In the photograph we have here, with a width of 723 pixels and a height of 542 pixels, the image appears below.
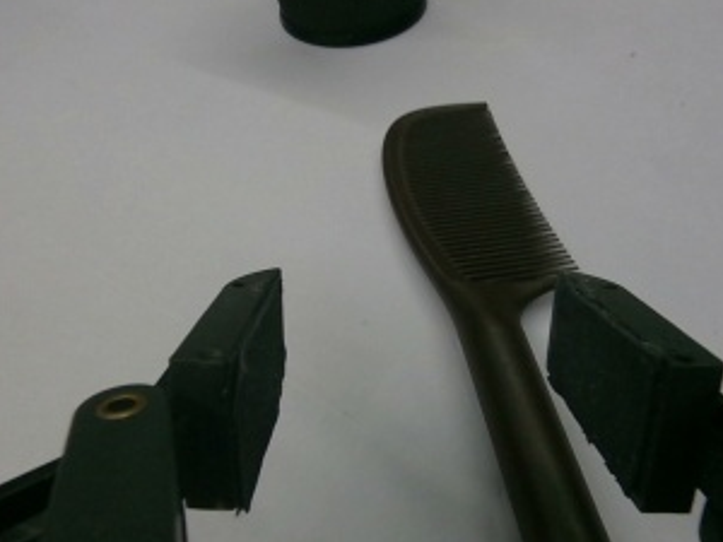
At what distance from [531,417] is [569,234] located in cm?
7.8

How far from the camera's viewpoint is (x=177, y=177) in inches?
8.83

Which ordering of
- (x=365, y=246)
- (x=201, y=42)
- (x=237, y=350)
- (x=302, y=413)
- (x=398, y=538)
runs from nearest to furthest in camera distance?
(x=237, y=350) < (x=398, y=538) < (x=302, y=413) < (x=365, y=246) < (x=201, y=42)

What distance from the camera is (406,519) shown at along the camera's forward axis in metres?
0.133

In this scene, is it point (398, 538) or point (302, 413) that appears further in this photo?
point (302, 413)

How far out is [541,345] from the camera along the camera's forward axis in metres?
0.158

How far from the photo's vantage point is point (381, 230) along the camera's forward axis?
19.4 centimetres

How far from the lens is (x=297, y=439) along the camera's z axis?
0.489 feet

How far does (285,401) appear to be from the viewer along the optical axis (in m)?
0.157

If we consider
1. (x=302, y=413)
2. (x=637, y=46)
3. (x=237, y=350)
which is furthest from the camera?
(x=637, y=46)

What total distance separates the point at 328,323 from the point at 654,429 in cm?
11.3

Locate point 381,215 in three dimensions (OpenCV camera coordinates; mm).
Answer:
(8, -21, 199)

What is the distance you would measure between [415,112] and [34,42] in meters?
0.240

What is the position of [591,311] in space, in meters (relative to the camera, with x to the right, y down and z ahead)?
(0.037, 0.007, 0.084)

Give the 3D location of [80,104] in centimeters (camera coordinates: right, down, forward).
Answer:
(-14.1, -8.4, 26.6)

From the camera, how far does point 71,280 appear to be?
0.638 feet

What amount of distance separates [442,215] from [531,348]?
59 mm

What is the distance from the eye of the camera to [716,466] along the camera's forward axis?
0.219 feet

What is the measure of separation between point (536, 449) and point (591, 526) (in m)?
0.020

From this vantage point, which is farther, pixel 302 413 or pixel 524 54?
pixel 524 54

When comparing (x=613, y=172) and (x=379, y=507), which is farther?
(x=613, y=172)

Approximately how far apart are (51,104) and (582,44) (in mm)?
268

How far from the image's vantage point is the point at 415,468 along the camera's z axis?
0.461ft
